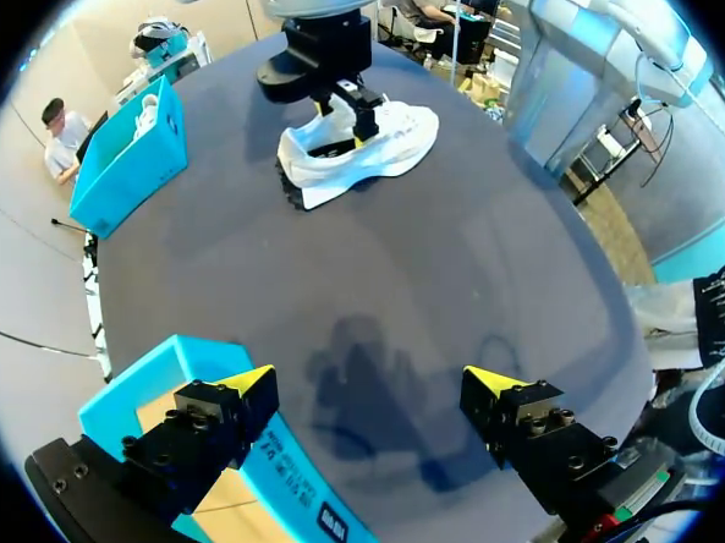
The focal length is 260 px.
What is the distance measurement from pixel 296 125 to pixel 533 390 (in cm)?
54.7

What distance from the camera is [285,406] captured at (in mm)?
297

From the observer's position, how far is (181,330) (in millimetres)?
328

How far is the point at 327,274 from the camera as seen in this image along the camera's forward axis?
353mm

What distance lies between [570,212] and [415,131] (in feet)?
1.143

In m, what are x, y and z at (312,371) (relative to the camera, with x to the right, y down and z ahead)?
(-0.065, 0.128, 0.313)

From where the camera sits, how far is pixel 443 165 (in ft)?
1.349

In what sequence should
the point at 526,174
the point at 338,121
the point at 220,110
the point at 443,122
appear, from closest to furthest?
the point at 338,121
the point at 526,174
the point at 443,122
the point at 220,110

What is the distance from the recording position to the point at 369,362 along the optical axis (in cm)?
31.5

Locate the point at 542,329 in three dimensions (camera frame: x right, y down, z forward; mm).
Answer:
(274, 89, 320)

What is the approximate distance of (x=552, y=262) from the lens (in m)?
0.353

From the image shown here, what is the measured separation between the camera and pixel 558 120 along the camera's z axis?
51.5cm

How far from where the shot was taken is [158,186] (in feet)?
1.367

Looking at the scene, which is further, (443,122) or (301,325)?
(443,122)

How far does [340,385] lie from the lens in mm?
306

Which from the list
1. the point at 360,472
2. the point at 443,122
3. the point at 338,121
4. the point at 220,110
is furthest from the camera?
the point at 220,110

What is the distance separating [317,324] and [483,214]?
0.306m

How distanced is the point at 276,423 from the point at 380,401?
0.444 feet

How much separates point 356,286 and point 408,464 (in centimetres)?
25.6

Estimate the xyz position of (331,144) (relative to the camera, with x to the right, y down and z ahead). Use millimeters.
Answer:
(-49, -200, 373)

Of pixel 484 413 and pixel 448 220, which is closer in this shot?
pixel 484 413

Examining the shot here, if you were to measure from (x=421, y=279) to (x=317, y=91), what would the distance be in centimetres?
26.6

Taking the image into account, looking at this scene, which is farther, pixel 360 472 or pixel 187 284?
pixel 187 284
